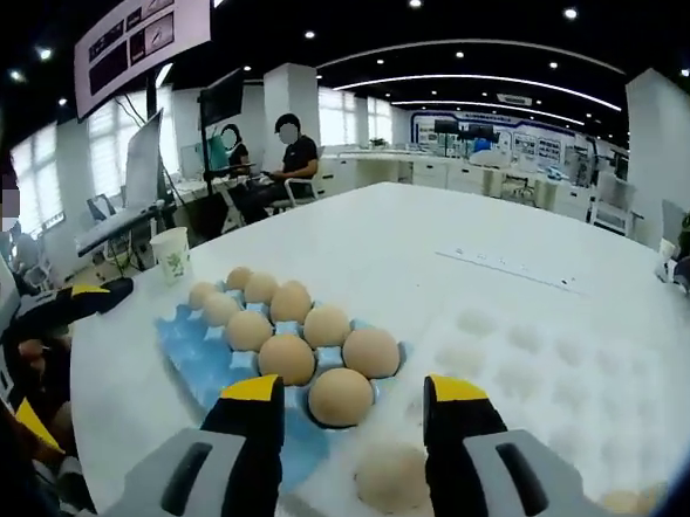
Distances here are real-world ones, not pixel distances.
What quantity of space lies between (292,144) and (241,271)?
2.180m

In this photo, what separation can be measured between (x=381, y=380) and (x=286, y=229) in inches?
17.75

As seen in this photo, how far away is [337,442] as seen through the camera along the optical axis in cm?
11.2

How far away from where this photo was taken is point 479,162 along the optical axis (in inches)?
88.77

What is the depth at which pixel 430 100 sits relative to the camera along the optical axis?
206.98 inches

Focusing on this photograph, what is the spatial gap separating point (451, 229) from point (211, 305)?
0.478 meters

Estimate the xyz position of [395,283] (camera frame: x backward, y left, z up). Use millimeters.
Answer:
(-325, -67, -34)

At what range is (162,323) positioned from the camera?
0.218 metres

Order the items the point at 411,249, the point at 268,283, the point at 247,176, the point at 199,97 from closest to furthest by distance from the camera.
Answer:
the point at 268,283, the point at 411,249, the point at 199,97, the point at 247,176

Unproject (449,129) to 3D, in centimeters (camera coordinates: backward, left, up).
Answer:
(-480.4, -238.2, 302.4)

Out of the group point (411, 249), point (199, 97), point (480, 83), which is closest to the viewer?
point (411, 249)

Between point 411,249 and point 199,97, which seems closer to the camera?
point 411,249

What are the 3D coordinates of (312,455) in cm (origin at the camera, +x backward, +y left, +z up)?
(-10.6, 2.0, -11.1)

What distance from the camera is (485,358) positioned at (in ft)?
0.522

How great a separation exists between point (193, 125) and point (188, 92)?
0.739 metres

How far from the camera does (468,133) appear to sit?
458.4 cm

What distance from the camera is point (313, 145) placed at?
81.64 inches

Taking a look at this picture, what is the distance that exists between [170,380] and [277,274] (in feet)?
0.734

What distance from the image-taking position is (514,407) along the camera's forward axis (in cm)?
11.4

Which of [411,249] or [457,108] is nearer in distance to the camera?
[411,249]

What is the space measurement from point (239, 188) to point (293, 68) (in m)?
3.092

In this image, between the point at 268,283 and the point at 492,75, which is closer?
the point at 268,283

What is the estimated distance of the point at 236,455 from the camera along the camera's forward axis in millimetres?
43
